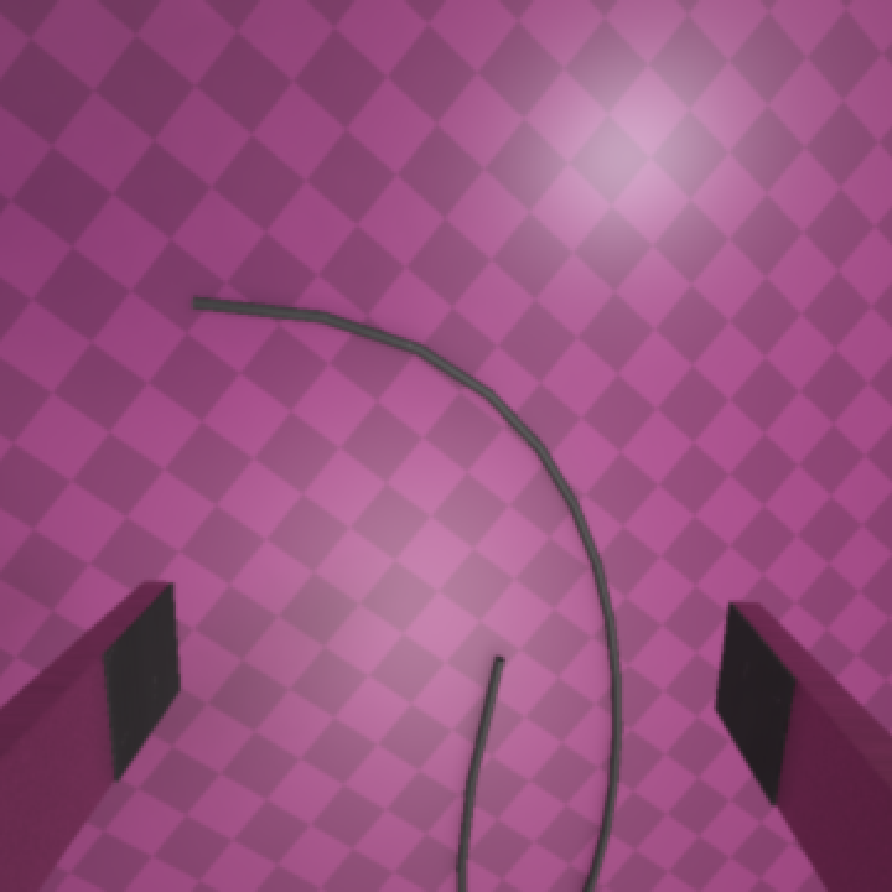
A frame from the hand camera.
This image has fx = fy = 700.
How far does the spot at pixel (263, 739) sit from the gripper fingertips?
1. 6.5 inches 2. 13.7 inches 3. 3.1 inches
1
